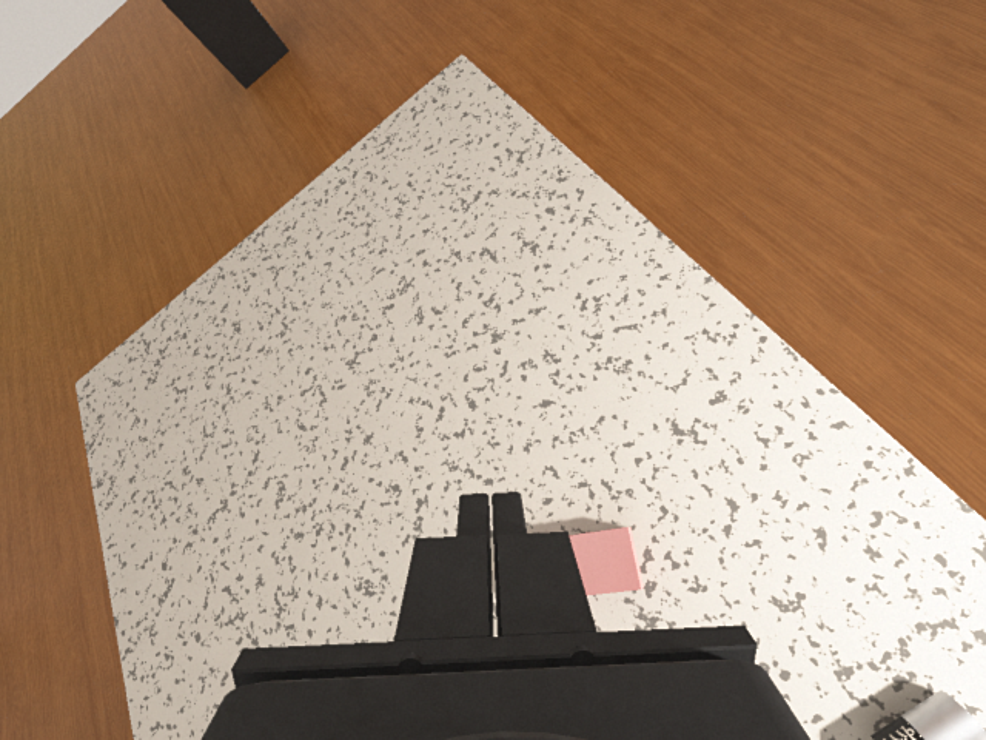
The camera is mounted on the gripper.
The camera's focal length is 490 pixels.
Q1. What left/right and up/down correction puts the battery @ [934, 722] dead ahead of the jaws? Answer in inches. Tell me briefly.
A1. Move 10.0 inches to the right and 7.0 inches down.

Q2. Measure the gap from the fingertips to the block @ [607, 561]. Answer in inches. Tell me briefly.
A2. 9.2 inches in a straight line.

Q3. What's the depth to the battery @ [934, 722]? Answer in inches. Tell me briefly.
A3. 10.9 inches from the camera.

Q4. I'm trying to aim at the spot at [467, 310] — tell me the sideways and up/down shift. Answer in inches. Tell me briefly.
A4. You'd go 0.7 inches to the left and 0.5 inches up.

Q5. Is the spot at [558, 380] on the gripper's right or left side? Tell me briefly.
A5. Right, as far as I can tell.

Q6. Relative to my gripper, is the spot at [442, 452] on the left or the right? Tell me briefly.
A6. Easy: left.

